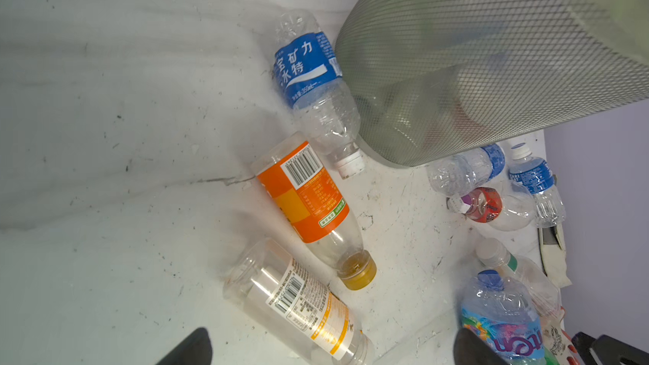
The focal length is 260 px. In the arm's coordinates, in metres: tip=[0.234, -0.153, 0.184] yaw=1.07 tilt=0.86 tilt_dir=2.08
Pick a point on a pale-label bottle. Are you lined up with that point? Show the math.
Pale-label bottle: pixel (296, 308)
Spot straight below the gripper: (247, 302)
Gap right in the image ≈ 0.036 m
Gap up in the image ≈ -0.006 m
Image right, in the arm's axes = (cos(yaw), sin(yaw)) = (cos(1.07), sin(1.07)) = (0.480, 0.877)
Image up, in the arm's axes = (-sin(yaw), cos(yaw)) = (-0.877, 0.480)
Move = gap right · image right + gap up · image up = 0.036 · (0.480, 0.877) + (-0.006) · (-0.877, 0.480) = (0.023, 0.029) m
New position = tip + move = (0.234, -0.153) + (0.023, 0.029) = (0.257, -0.124) m
Distance to move = √(0.023² + 0.029²) = 0.037 m
Lined up (within 0.02 m)? 0.037 ≥ 0.02, so no
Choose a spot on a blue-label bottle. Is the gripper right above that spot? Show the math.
Blue-label bottle: pixel (312, 79)
Spot straight below the gripper: (247, 302)
Gap right in the image ≈ 0.046 m
Gap up in the image ≈ 0.189 m
Image right, in the arm's axes = (cos(yaw), sin(yaw)) = (cos(1.07), sin(1.07)) = (0.480, 0.877)
Image up, in the arm's axes = (-sin(yaw), cos(yaw)) = (-0.877, 0.480)
Move = gap right · image right + gap up · image up = 0.046 · (0.480, 0.877) + 0.189 · (-0.877, 0.480) = (-0.144, 0.131) m
New position = tip + move = (0.234, -0.153) + (-0.144, 0.131) = (0.090, -0.022) m
Distance to move = √((-0.144)² + 0.131²) = 0.195 m
Lined up (within 0.02 m)? 0.195 ≥ 0.02, so no
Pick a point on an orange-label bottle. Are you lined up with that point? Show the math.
Orange-label bottle: pixel (309, 193)
Spot straight below the gripper: (247, 302)
Gap right in the image ≈ 0.044 m
Gap up in the image ≈ 0.082 m
Image right, in the arm's axes = (cos(yaw), sin(yaw)) = (cos(1.07), sin(1.07)) = (0.480, 0.877)
Image up, in the arm's axes = (-sin(yaw), cos(yaw)) = (-0.877, 0.480)
Move = gap right · image right + gap up · image up = 0.044 · (0.480, 0.877) + 0.082 · (-0.877, 0.480) = (-0.051, 0.078) m
New position = tip + move = (0.234, -0.153) + (-0.051, 0.078) = (0.183, -0.075) m
Distance to move = √((-0.051)² + 0.078²) = 0.093 m
Lined up (within 0.02 m)? 0.093 ≥ 0.02, so no
